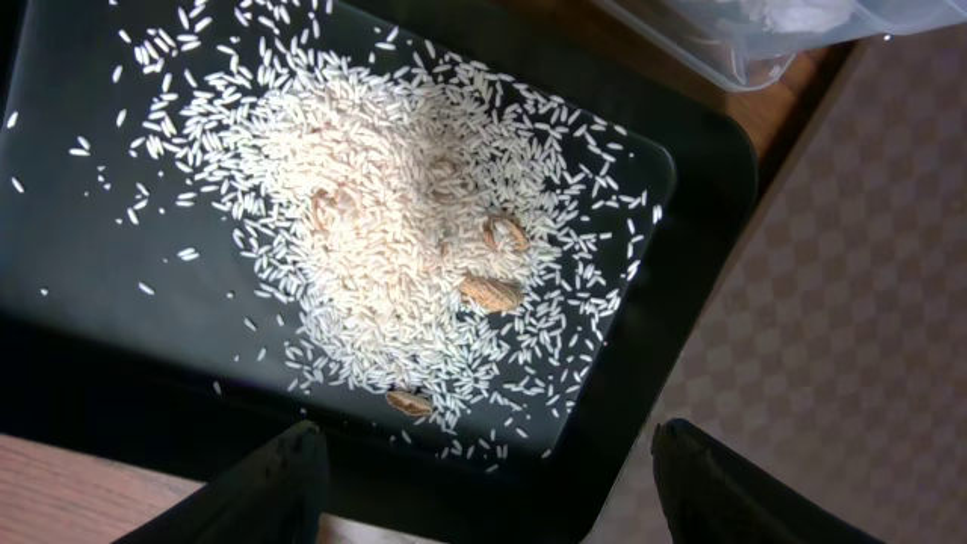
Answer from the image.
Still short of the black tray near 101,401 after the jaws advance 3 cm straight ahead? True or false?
true
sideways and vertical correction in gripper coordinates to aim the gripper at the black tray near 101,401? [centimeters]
It's 14.4 cm left and 5.2 cm down.
